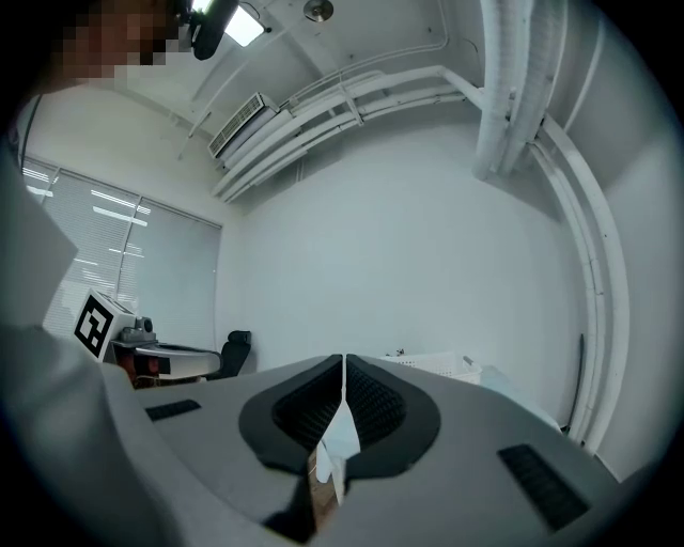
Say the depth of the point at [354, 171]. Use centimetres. 133.0 cm
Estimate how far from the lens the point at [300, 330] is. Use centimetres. 129.6 cm
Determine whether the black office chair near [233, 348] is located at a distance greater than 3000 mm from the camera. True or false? false
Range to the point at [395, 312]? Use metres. 0.986 m
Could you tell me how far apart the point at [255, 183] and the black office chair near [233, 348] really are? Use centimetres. 194.6 cm
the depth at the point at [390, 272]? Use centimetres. 104.6 cm
